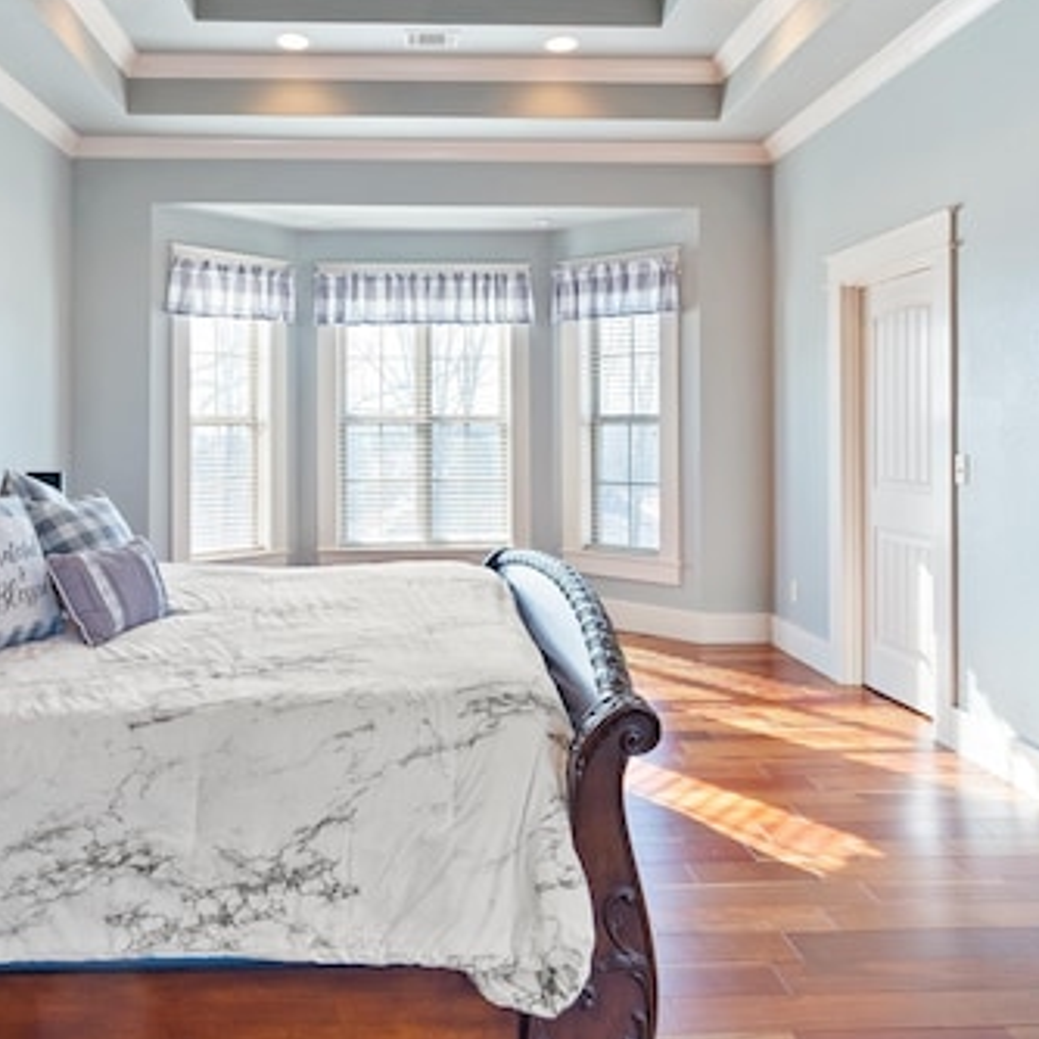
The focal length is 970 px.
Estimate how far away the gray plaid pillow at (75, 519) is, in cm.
270.1
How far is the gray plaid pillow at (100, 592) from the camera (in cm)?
237.1
